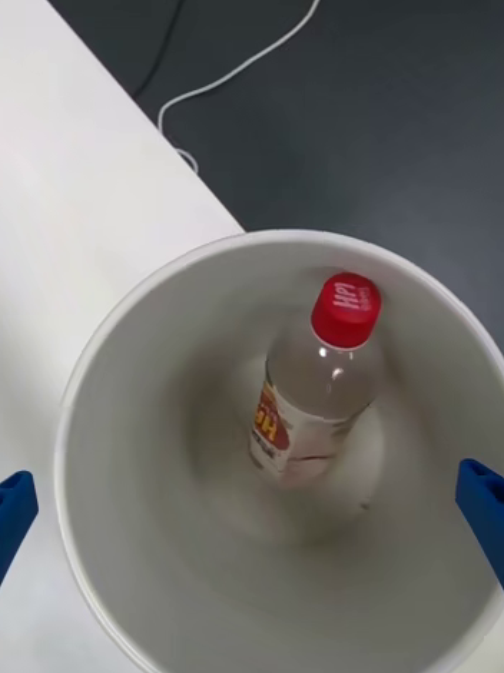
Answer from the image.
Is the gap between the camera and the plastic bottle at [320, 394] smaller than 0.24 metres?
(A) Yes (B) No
B
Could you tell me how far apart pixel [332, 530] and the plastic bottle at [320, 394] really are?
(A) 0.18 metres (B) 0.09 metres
A
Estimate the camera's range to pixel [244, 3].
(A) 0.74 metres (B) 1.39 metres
B
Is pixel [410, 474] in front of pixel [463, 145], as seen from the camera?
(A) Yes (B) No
A
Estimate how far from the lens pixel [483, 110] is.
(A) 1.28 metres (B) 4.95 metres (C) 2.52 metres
A
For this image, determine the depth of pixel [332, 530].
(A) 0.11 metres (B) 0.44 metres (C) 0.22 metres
B
